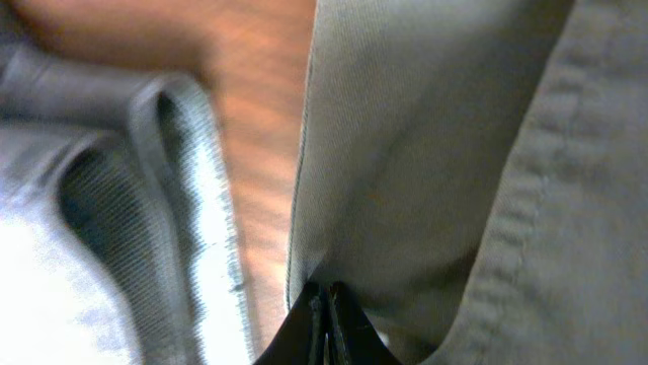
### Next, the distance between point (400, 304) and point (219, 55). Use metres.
0.080 m.

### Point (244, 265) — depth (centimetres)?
10.1 cm.

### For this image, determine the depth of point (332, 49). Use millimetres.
72 mm.

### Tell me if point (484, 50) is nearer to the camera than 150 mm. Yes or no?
Yes.

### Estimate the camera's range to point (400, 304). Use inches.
3.4 in.

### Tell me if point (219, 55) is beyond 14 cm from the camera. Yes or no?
No.

